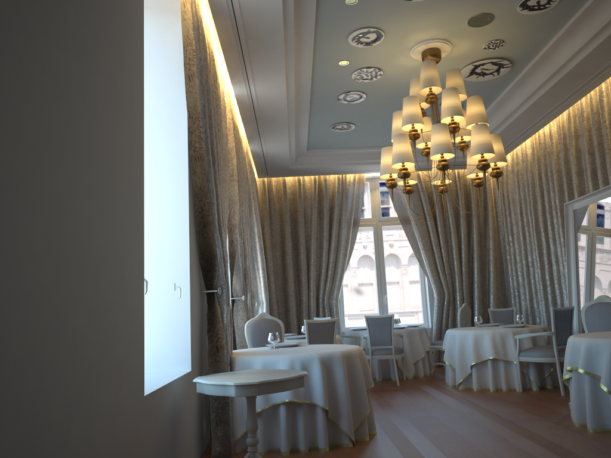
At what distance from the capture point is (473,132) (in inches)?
226

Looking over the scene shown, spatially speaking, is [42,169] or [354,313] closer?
[42,169]

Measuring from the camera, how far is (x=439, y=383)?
833cm

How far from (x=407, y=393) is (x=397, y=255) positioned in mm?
10715

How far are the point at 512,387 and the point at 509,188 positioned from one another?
4556mm

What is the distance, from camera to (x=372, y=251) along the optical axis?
17.9m

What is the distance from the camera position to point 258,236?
942 centimetres

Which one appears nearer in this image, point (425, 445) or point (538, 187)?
point (425, 445)

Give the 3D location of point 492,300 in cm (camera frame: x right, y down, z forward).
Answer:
(381, 147, 1079)

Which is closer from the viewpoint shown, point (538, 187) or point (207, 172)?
point (207, 172)

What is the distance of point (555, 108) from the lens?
314 inches

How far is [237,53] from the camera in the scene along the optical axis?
5.84m

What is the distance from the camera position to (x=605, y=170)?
740cm

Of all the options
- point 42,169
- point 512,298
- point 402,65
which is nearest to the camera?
point 42,169

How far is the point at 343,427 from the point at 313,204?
6.82 metres

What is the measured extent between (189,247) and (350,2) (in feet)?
9.88

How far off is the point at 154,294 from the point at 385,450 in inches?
93.4

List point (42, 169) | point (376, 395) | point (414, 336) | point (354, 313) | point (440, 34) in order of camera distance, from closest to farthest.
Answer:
point (42, 169) → point (440, 34) → point (376, 395) → point (414, 336) → point (354, 313)

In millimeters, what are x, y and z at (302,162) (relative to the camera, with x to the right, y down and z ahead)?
(-53, -1316, 10464)

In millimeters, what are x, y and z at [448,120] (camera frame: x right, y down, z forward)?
(1626, -1232, 6019)

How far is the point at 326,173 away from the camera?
11088 millimetres

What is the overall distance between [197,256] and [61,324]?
2.92m

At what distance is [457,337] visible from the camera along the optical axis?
7762 mm
